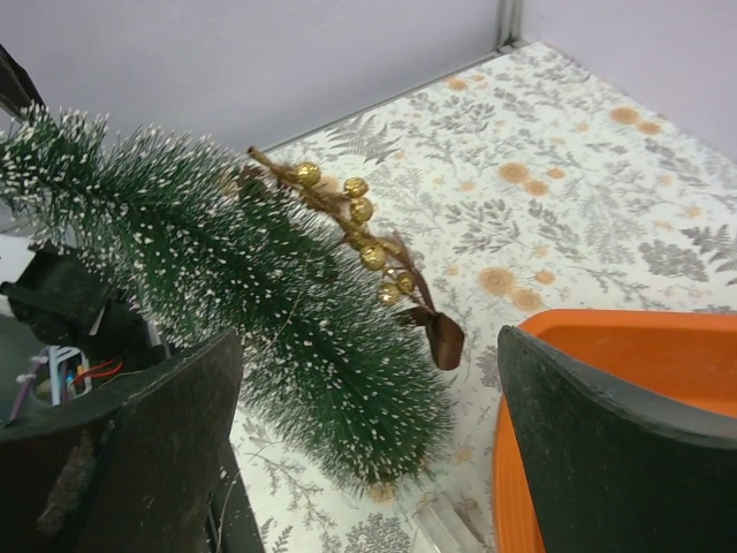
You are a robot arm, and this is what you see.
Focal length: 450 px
Depth of the spot at column 133, row 167 from the viewer, in millimetres? Number only. 170
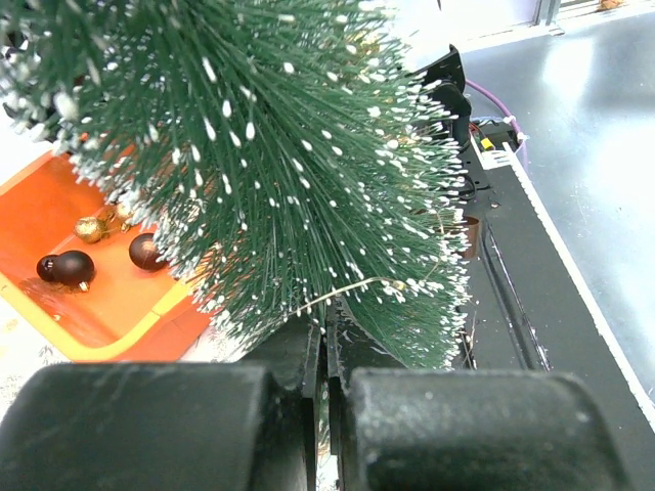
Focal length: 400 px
Depth of the spot at column 76, row 325 from the viewer, in millimetres? Number only. 407
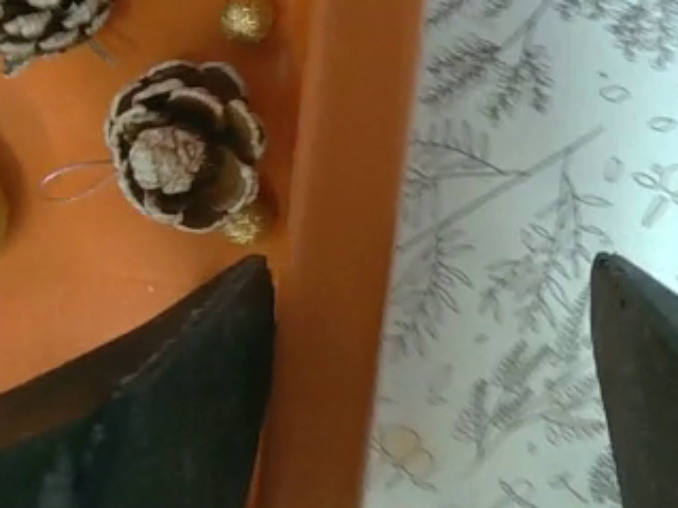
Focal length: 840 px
Depth of the spot at column 321, row 451 from the viewer, in millimetres? Number only. 132
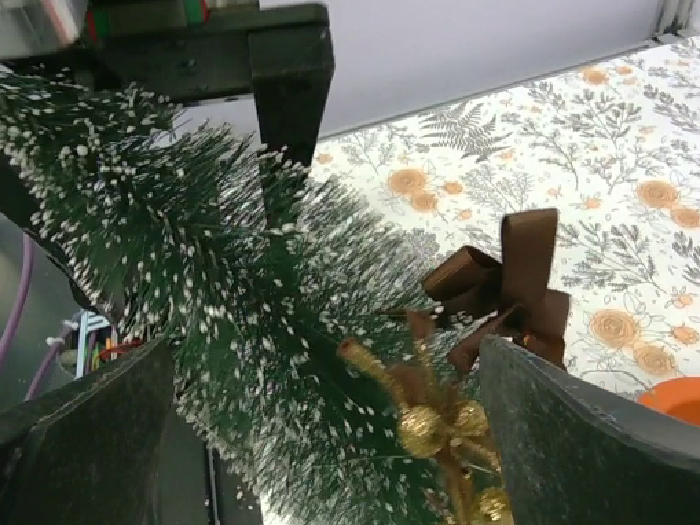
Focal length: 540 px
Depth of the spot at column 369, row 28 from the viewer, in millimetres? Number only. 714
